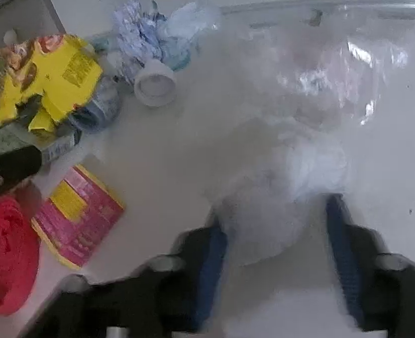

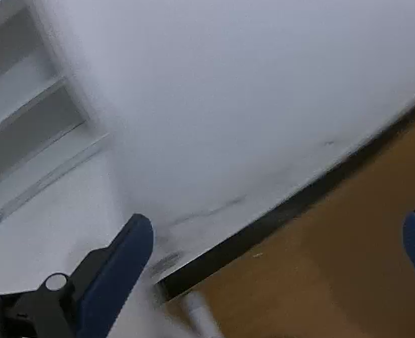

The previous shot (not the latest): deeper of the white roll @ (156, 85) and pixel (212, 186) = The white roll @ (156, 85)
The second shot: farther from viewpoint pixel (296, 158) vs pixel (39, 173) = Pixel (296, 158)
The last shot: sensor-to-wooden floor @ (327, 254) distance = 860mm
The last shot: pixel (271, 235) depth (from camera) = 1032mm
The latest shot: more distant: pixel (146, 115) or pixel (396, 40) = Pixel (396, 40)
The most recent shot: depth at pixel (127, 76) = 671mm
